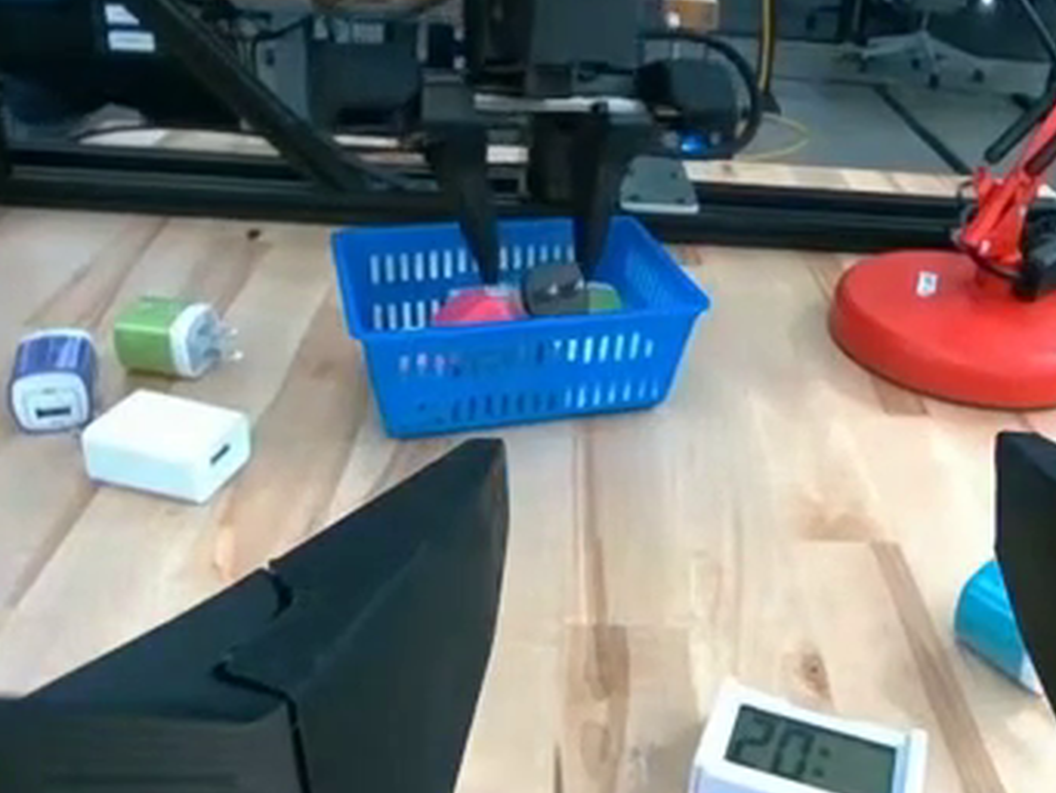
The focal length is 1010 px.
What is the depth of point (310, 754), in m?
0.060
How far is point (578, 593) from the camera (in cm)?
35.3
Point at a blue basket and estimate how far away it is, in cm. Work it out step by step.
Pixel: (486, 374)
Endpoints: (355, 334), (700, 314)
Size in the image = √((700 - 355)² + (334 - 314)²) = 346 px
Actual size ≈ 14.4 cm
Depth = focal length × actual size / size in the image = 1010 × 14.4 / 346 = 42.0 cm
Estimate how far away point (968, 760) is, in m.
0.304
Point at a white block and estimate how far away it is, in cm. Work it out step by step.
Pixel: (165, 445)
Endpoints: (155, 491), (175, 400)
Size in the image = √((175 - 155)² + (491 - 400)²) = 93 px
Actual size ≈ 3.6 cm
Depth = focal length × actual size / size in the image = 1010 × 3.6 / 93 = 39.1 cm
